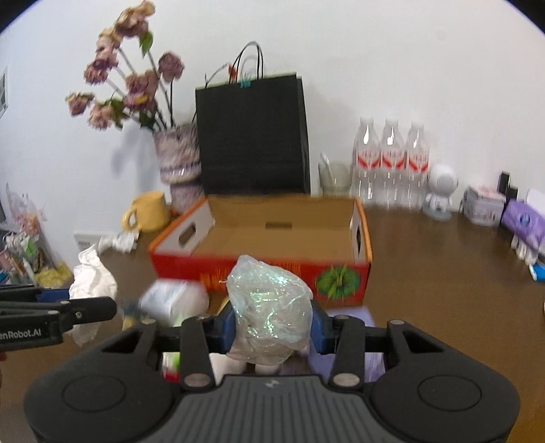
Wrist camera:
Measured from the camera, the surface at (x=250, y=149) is 0.545 m away.
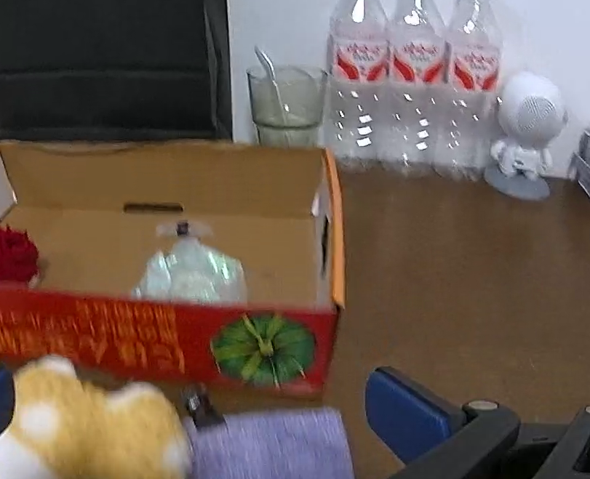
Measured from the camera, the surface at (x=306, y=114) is 0.570 m away.
